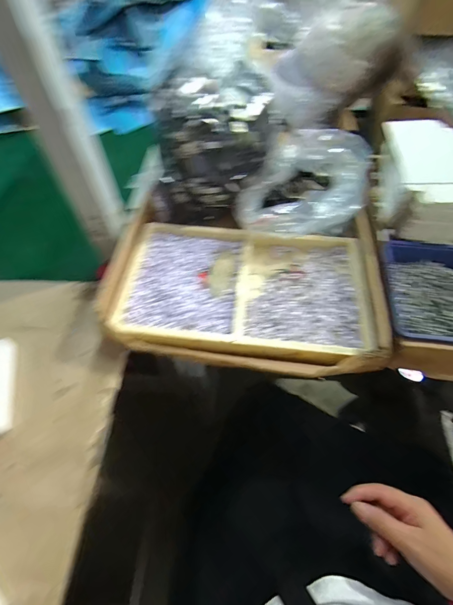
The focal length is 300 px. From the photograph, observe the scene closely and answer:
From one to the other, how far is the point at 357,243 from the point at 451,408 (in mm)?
604

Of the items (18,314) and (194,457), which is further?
(194,457)

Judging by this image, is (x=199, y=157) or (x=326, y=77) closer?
(x=199, y=157)

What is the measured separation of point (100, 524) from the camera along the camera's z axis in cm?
78.5

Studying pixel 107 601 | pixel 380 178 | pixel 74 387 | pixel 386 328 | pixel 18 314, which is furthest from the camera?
pixel 107 601

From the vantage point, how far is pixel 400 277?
1.264ft

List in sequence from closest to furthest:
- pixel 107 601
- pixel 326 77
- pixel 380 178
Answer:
pixel 380 178 → pixel 326 77 → pixel 107 601

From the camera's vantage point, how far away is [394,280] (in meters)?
0.381

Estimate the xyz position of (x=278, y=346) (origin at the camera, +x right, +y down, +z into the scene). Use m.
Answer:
(0.062, 0.053, 0.364)

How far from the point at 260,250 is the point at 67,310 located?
11.76 inches

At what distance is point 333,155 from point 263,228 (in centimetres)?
18.7

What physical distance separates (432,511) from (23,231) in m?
0.781

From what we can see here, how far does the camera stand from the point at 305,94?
58.7 cm

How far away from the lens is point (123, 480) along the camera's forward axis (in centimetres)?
86.0

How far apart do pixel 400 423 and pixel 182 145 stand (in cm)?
110.4

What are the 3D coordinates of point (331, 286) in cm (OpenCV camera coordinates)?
(14.7, -2.2, 42.1)

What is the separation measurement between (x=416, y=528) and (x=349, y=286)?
27.5 cm

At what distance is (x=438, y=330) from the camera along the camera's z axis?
1.140 ft

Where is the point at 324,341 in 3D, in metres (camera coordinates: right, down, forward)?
(0.122, 0.048, 0.373)

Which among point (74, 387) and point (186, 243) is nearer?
point (74, 387)

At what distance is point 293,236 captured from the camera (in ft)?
1.504

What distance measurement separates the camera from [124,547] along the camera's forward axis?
79.4 cm

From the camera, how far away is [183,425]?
94.6cm
